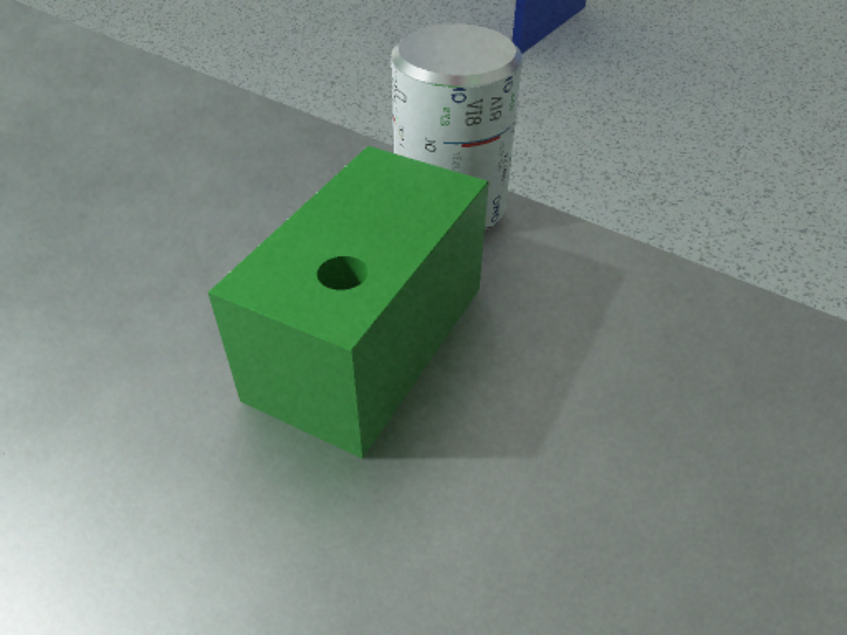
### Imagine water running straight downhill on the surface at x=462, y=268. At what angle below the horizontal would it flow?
90°

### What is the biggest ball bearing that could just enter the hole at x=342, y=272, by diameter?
2.3cm

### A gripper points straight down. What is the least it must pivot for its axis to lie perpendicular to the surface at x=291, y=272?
0°

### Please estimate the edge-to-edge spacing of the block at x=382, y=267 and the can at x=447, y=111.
2.8cm

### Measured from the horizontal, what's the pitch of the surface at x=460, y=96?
90°

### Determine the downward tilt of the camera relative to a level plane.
45°

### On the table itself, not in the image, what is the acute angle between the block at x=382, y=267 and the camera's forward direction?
27°

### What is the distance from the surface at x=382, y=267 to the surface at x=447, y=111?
11.7cm

